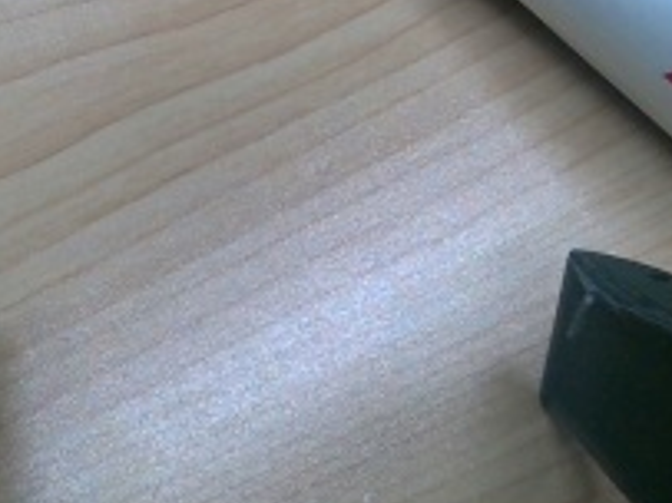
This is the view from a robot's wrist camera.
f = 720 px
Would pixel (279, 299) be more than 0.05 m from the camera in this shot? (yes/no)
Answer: Yes
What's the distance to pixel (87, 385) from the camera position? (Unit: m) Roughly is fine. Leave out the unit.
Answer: 0.10
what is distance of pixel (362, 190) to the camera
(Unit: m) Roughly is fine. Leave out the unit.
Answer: 0.12
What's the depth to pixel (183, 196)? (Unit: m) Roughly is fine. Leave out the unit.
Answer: 0.12
